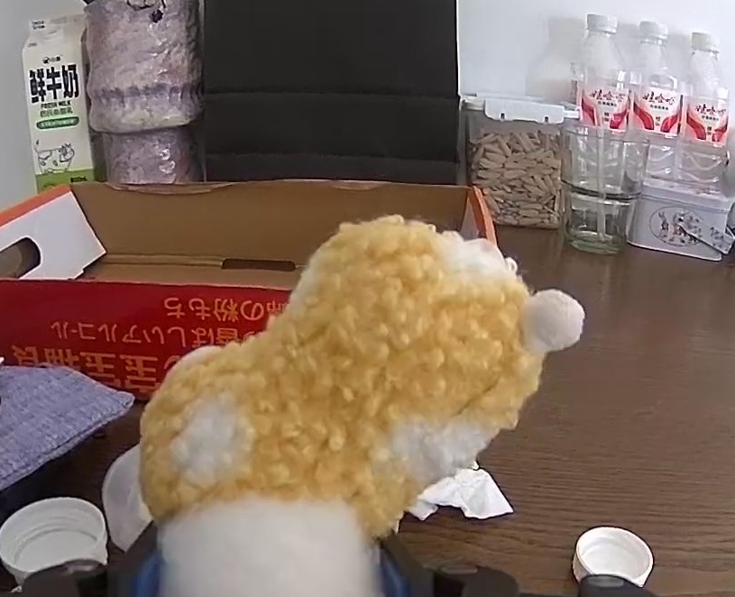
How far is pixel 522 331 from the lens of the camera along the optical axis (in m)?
0.118

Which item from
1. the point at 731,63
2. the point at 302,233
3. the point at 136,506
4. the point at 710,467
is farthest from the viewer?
the point at 731,63

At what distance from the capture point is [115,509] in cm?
20.5

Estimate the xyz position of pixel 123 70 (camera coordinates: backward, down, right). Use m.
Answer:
(-0.635, -0.242, -0.244)

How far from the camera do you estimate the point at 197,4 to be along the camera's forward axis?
66.1 centimetres

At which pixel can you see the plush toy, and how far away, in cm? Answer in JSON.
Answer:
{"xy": [343, 377], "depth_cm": 11.2}

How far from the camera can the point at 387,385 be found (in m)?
0.112

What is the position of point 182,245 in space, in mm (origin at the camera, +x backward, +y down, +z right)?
(-525, -44, -147)

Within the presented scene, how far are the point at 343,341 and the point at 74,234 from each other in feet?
1.495

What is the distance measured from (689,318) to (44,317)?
17.05 inches

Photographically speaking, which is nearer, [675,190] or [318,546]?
[318,546]

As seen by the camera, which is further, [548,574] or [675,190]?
[675,190]

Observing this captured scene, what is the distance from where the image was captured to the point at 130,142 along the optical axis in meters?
0.678

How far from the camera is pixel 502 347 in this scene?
0.117 m

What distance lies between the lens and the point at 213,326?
11.51 inches

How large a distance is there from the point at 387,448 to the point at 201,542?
3.5 cm

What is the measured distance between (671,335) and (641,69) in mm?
363

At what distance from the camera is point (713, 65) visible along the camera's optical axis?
2.113ft
